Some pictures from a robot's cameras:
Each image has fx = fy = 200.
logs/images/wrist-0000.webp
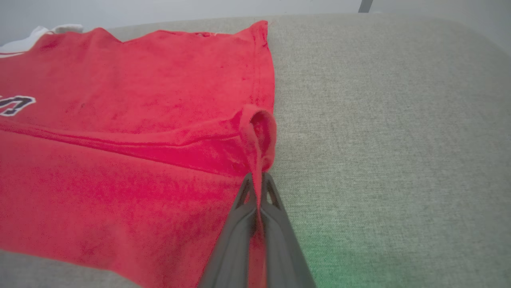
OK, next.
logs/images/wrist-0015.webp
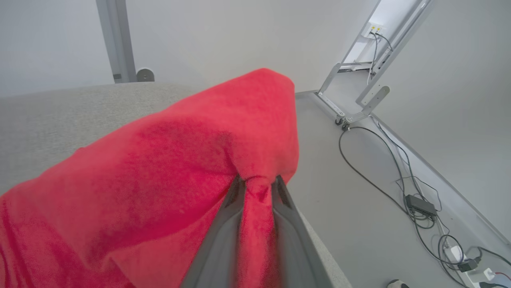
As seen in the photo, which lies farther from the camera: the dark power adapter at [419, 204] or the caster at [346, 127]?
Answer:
caster
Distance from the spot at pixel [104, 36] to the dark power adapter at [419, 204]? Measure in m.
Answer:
1.070
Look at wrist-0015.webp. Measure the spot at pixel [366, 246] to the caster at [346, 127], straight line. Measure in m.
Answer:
0.531
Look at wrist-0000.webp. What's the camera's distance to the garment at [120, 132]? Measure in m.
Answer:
0.143
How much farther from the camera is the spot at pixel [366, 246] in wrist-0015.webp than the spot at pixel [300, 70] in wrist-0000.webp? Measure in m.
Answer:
0.404
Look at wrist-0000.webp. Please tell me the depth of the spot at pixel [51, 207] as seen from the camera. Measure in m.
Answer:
0.122
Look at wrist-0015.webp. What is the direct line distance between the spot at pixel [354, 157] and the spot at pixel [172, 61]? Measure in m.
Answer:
0.774
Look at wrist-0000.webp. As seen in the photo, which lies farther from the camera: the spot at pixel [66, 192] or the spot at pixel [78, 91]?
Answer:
spot at pixel [78, 91]
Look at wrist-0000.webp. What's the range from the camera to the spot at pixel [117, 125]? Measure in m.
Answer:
0.147
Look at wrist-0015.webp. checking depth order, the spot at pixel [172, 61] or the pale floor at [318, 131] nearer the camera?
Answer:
spot at pixel [172, 61]
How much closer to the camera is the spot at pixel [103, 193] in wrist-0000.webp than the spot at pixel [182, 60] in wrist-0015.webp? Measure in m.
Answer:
0.435
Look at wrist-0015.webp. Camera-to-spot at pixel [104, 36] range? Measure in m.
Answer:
0.373
